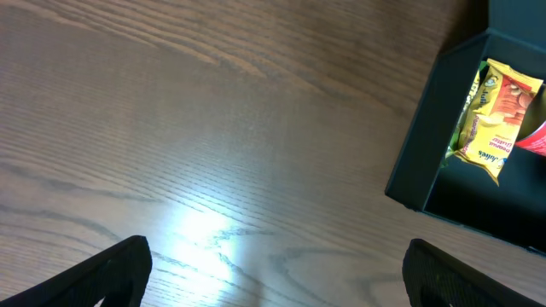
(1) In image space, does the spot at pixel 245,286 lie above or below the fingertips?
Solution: below
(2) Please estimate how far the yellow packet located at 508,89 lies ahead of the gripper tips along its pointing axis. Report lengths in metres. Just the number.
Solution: 0.206
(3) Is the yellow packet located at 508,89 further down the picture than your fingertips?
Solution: no
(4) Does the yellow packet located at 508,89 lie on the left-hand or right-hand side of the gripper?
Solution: right
